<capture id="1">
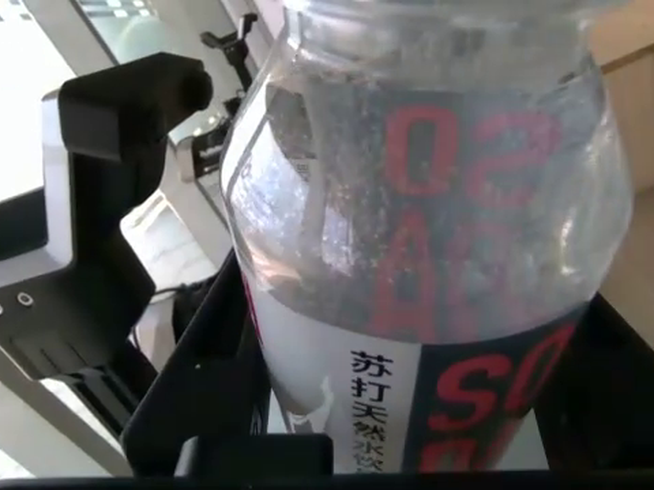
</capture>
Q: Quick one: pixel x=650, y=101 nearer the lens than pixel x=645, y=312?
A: no
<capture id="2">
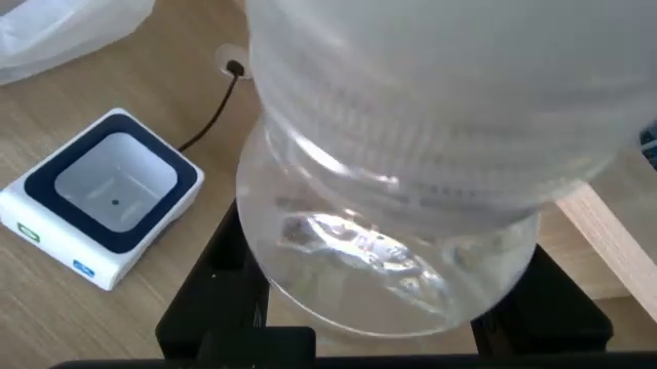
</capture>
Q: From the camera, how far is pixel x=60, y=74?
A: 325 millimeters
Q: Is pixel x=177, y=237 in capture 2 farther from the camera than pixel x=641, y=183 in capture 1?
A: no
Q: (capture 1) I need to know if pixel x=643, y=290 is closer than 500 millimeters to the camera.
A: no
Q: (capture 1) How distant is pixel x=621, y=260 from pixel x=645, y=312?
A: 127 millimeters
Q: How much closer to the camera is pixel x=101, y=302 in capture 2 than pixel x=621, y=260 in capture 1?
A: 443 millimeters
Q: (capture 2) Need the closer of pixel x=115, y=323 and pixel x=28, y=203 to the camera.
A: pixel x=28, y=203
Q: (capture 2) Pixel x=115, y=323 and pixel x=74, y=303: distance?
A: 34 millimeters
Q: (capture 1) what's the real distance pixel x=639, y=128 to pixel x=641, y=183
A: 105 millimeters
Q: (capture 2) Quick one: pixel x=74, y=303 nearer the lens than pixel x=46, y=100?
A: yes
